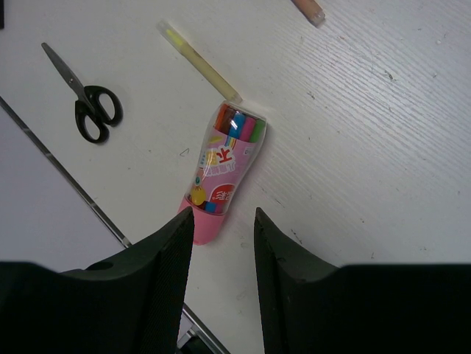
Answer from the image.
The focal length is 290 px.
Closer to the TCP: the marker @ x=238, y=122 or the scissors?
[A] the marker [B] the scissors
[A]
